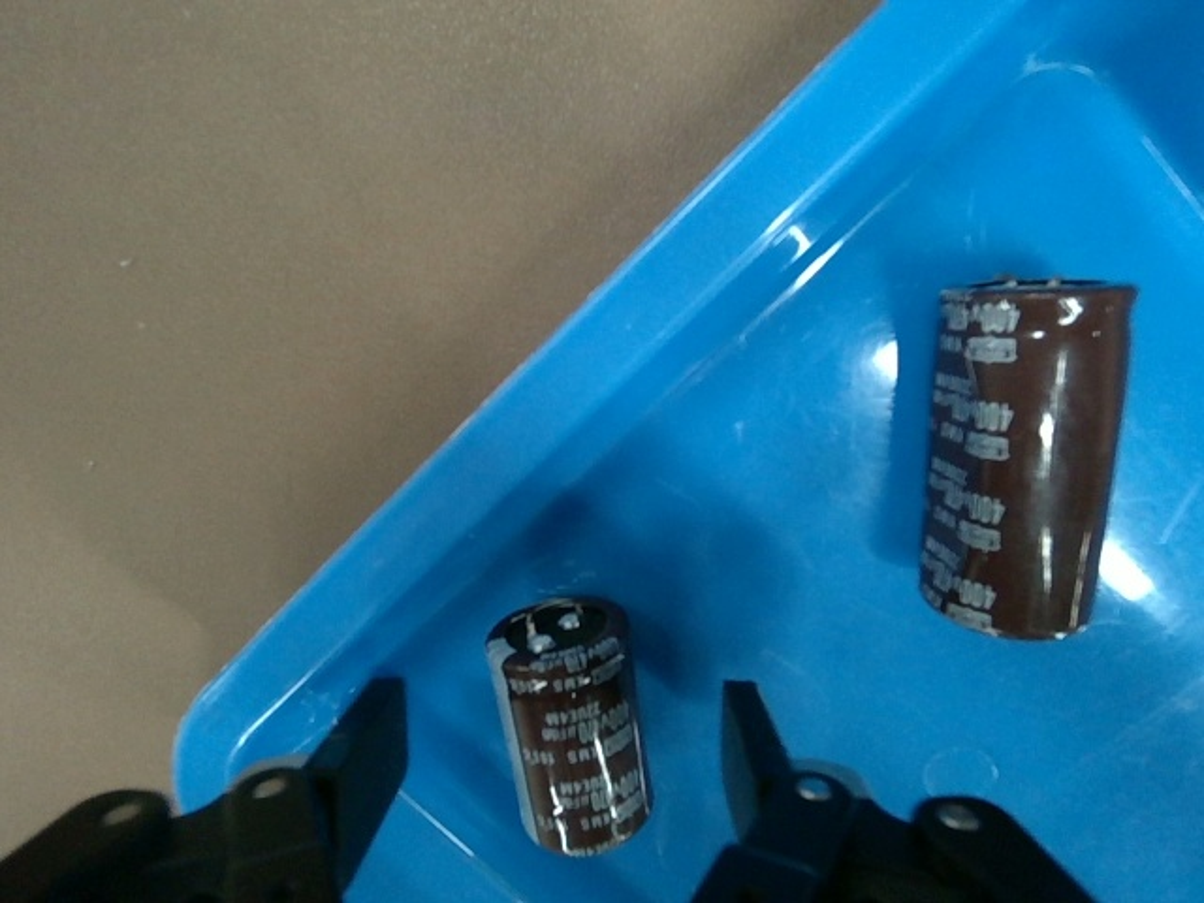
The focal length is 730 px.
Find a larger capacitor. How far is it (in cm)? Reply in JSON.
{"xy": [1024, 461], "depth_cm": 12.1}
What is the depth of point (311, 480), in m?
0.167
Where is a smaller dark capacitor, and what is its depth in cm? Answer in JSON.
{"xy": [569, 747], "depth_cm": 14.6}
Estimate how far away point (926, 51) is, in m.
0.103
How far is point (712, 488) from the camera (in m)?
0.155
